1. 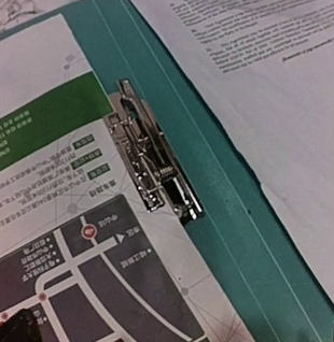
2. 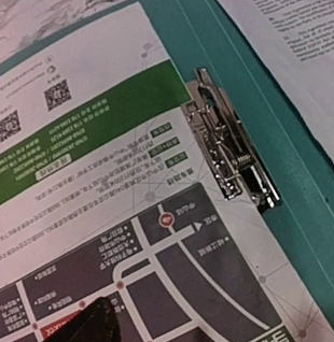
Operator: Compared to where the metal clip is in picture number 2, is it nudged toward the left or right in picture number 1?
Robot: Left
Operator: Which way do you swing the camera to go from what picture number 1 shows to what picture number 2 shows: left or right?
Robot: Left
